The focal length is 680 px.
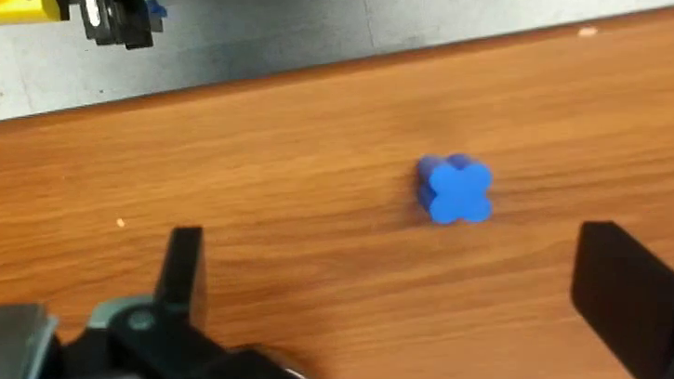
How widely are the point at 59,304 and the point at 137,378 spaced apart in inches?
15.18

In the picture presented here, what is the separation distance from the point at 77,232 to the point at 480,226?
26.7 cm

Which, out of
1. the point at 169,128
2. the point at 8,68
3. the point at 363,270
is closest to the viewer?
the point at 169,128

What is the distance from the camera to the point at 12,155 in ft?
1.41

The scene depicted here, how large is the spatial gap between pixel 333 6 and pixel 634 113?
2.538 ft

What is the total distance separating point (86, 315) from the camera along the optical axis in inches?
17.95

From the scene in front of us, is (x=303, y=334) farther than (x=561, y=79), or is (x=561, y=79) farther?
(x=303, y=334)

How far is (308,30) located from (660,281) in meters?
1.06

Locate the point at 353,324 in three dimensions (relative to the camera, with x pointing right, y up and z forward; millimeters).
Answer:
(11, -92, 469)

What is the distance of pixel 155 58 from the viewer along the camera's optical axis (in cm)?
114.8

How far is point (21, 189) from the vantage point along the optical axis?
436 millimetres

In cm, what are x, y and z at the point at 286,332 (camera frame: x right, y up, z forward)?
(-3.5, -9.8, 46.7)

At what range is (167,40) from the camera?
114.3cm

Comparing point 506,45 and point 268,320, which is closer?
point 506,45

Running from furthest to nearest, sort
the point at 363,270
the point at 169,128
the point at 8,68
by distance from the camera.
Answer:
the point at 8,68
the point at 363,270
the point at 169,128

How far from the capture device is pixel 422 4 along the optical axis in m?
1.16

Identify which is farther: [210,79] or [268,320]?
[210,79]

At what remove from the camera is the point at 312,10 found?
3.765 feet

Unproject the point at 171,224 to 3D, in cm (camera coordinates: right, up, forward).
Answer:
(-11.0, -2.3, 44.6)

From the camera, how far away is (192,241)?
14.5cm

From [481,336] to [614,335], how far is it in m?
0.33

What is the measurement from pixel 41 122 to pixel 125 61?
756 millimetres

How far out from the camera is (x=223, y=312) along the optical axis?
0.46 meters
